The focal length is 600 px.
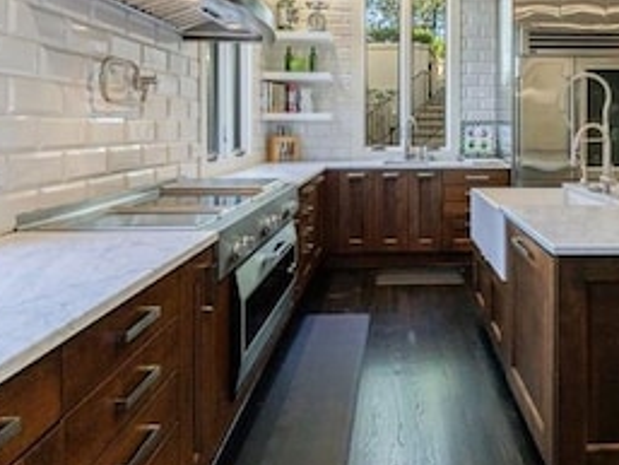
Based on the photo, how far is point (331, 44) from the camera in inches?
212

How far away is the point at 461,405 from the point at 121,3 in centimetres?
219

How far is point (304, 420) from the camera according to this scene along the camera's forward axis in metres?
2.73

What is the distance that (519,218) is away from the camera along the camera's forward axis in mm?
2172

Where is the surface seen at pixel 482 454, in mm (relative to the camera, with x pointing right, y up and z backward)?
(676, -813, -2345)

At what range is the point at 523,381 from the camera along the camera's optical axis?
2343mm

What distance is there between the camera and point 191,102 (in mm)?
3378

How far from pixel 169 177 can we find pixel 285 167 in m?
1.76

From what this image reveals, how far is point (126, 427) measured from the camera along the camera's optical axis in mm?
1538

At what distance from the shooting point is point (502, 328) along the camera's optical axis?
275cm

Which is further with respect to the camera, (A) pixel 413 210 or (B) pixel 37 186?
(A) pixel 413 210

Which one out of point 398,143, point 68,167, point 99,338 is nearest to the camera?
point 99,338

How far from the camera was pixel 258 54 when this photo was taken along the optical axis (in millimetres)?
5149

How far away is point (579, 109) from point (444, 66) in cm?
140

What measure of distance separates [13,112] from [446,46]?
4.17m

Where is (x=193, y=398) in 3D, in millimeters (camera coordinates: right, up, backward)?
(-303, -459, -1965)

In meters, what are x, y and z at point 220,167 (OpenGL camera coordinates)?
(-0.54, 0.46, -4.11)

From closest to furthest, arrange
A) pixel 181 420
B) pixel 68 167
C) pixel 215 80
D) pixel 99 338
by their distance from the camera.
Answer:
pixel 99 338 → pixel 181 420 → pixel 68 167 → pixel 215 80

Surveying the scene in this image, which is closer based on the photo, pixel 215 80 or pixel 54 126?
pixel 54 126

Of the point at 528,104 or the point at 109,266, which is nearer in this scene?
the point at 109,266

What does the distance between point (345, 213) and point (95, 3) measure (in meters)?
3.06

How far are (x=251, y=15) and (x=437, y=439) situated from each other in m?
1.89

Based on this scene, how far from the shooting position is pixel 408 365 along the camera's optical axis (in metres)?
3.17
